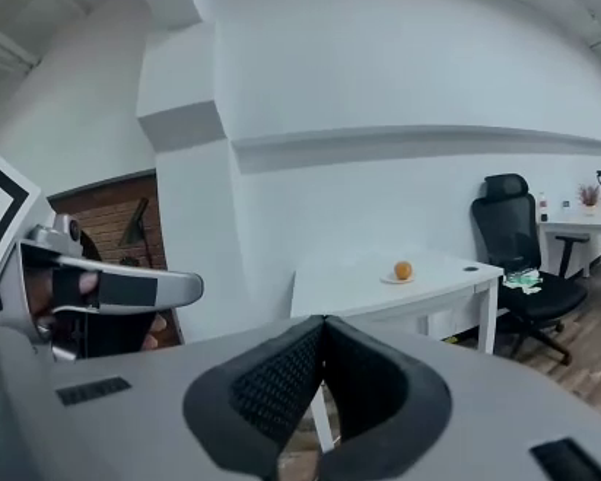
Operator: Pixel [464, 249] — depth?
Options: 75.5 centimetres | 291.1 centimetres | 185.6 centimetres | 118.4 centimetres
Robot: 118.4 centimetres
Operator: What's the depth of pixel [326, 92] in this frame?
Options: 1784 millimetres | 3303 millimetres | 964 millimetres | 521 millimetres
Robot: 964 millimetres
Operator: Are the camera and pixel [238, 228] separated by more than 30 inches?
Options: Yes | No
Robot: Yes
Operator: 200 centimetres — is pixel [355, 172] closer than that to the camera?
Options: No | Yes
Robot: Yes
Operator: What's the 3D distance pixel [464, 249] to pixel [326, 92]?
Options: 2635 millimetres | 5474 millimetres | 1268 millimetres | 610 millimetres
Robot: 1268 millimetres
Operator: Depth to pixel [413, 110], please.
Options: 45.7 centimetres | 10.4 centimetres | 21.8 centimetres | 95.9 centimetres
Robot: 95.9 centimetres
